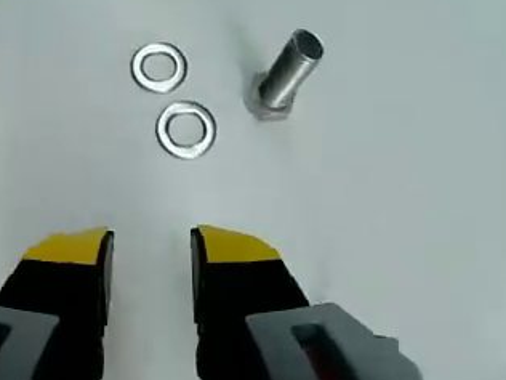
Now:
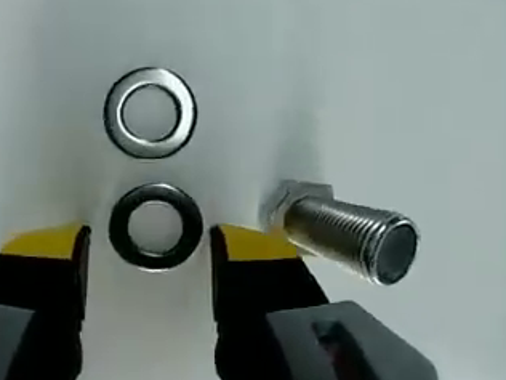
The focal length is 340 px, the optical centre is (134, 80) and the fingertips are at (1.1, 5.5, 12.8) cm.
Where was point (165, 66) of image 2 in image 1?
[160, 42]
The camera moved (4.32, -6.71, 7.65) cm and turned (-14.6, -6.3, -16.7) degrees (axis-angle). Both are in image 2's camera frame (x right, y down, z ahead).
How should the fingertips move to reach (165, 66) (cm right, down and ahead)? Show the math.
Same point in image 1: (160, 42)
Lens distortion: small
Corrected for the turn = (160, 42) rotated by (14.6, 6.3, 16.7) degrees = (224, -35)
Disparity in y = -35 - 66 = -101 px
Pixels from centre = -35 - 80 = -115 px
Depth = (focal length × move down - pixels from centre × move ahead) / disparity = (340 × (-6.71) - (-115) × 7.65) / (-101) = (-2281.4 - (-879.75)) / (-101) = -1401.65 / (-101) = 13.9 cm
Right of the camera = (x - centre x) × depth / focal length = (165 - 134) × 13.9 / 340 = 1.3 cm
Down from the camera = (y - centre y) × depth / focal length = (66 - 80) × 13.9 / 340 = -0.6 cm
Offset = (right, down, depth) - fingertips = (1.3, -0.6, 13.9) - (1.1, 5.5, 12.8) = (0.2, -6.1, 1.1) cm
Is that point where the fingertips would close? no
